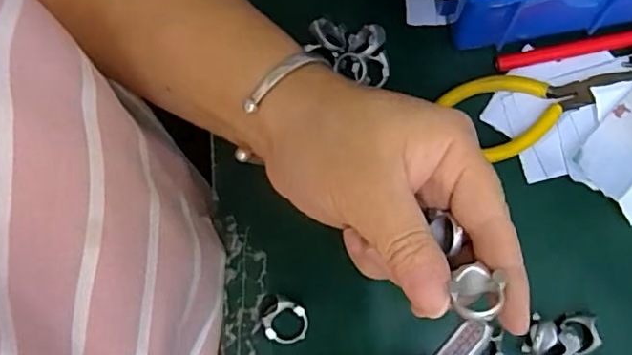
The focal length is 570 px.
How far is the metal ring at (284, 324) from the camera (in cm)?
29.1
